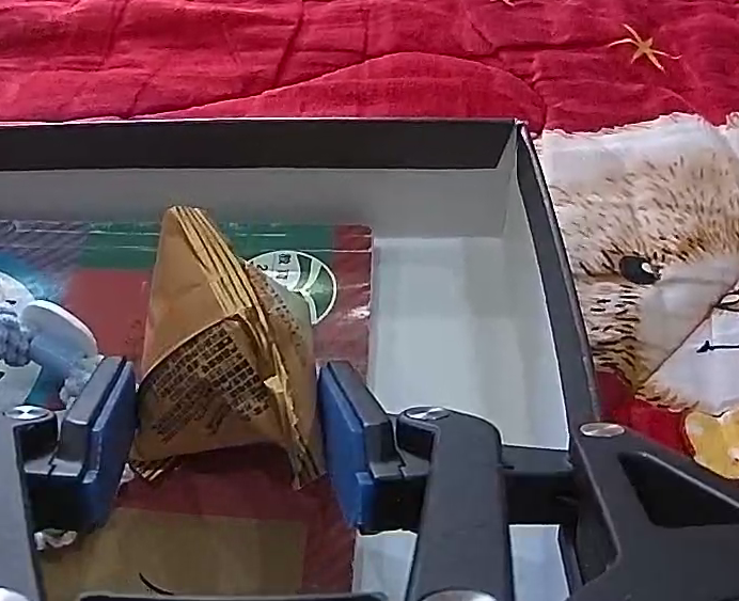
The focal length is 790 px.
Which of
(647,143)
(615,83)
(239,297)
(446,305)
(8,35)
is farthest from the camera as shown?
(8,35)

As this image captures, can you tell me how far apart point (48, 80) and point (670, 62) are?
0.26 metres

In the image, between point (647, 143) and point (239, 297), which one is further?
point (647, 143)

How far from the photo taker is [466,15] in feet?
1.11

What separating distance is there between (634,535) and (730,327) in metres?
0.16

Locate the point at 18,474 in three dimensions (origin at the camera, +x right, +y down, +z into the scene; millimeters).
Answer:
(-36, 19, 77)

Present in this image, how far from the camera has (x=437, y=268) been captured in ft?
0.71

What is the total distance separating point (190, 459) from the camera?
175 millimetres

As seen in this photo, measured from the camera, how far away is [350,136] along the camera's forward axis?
0.22 meters

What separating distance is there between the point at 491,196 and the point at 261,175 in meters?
0.07

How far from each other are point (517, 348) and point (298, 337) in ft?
0.23

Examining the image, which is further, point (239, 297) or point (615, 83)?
point (615, 83)

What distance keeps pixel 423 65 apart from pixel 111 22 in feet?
0.47

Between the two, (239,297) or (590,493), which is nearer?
(590,493)

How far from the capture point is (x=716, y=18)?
328 millimetres

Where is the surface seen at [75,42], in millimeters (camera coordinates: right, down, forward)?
(-129, -114, 322)

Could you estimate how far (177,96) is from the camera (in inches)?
11.47

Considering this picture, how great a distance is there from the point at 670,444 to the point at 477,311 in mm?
61

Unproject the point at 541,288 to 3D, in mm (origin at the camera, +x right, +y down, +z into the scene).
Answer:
(41, -2, 186)

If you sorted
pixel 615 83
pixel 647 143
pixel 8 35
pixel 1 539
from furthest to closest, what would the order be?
pixel 8 35
pixel 615 83
pixel 647 143
pixel 1 539

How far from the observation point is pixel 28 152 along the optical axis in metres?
0.22

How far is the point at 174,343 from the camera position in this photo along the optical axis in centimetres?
13.7

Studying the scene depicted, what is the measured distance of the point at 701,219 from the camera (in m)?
0.23
